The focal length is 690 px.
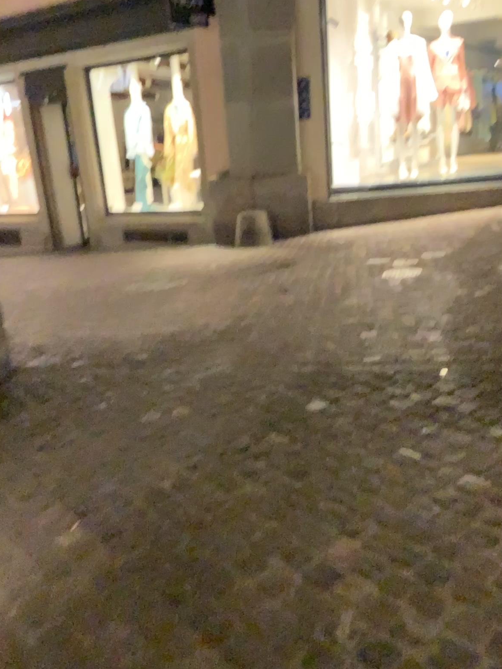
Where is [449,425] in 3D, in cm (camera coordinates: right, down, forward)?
(75, 35, 259)

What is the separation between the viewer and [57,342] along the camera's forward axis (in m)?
4.25

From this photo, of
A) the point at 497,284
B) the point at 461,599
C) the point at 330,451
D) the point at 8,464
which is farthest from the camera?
the point at 497,284

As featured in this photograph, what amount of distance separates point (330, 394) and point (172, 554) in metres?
1.17

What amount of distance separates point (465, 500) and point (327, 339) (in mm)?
1730

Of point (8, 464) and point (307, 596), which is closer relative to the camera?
point (307, 596)

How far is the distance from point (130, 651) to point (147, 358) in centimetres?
222

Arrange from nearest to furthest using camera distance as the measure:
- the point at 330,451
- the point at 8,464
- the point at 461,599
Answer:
the point at 461,599 < the point at 330,451 < the point at 8,464

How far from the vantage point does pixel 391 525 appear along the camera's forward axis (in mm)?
2048

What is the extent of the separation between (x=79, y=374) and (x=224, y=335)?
2.82 ft

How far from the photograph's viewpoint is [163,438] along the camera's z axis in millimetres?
2832

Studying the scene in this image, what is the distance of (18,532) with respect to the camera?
2367 mm

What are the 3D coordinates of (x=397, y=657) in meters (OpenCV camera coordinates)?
(0.34, 0.74, 1.59)

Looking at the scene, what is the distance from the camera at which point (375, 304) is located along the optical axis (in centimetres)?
418

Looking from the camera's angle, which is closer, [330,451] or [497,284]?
[330,451]

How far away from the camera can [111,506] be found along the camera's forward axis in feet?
7.89

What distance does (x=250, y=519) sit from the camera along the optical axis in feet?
7.19

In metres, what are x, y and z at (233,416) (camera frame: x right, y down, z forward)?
(-0.07, 0.35, 2.92)

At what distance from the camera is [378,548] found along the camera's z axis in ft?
6.44

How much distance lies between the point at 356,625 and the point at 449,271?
325 cm

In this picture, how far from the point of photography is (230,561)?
202 centimetres

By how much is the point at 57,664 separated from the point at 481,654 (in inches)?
41.0
